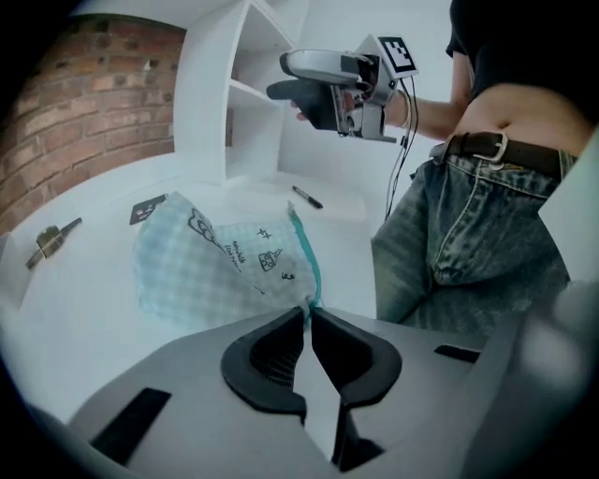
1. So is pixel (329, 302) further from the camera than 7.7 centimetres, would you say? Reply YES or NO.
YES
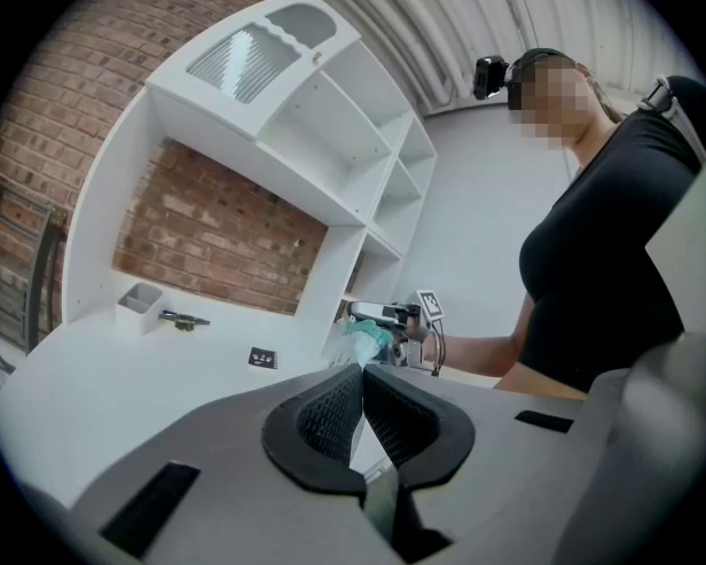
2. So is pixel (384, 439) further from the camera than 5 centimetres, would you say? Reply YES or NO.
YES
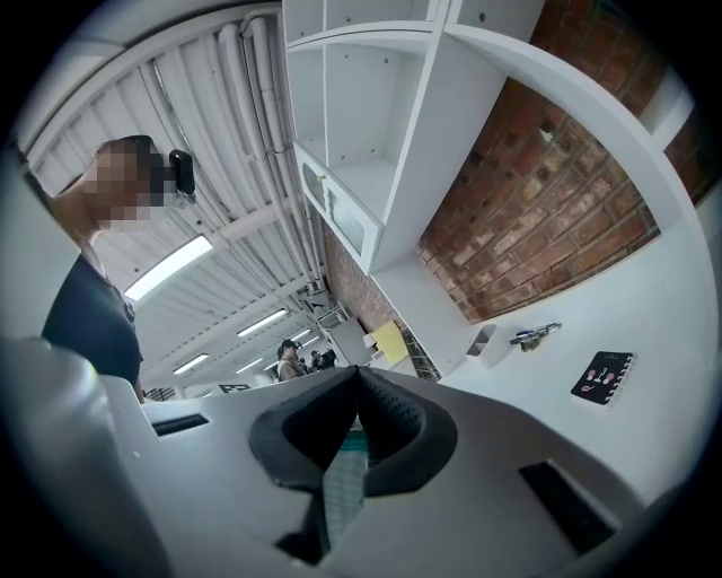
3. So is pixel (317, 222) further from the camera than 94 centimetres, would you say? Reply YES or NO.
YES
